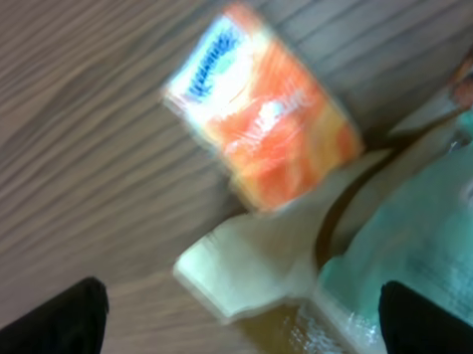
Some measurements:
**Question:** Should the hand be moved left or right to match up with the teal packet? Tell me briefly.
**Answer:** Right, no doubt.

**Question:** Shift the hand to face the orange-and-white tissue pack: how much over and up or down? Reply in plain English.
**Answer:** Needs 0.2 centimetres to the left and 4.9 centimetres up to point at the orange-and-white tissue pack.

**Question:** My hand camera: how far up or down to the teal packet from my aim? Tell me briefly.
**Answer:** Jog 1.6 centimetres up.

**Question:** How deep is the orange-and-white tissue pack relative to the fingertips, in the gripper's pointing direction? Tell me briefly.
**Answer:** The orange-and-white tissue pack is 5.4 centimetres ahead.

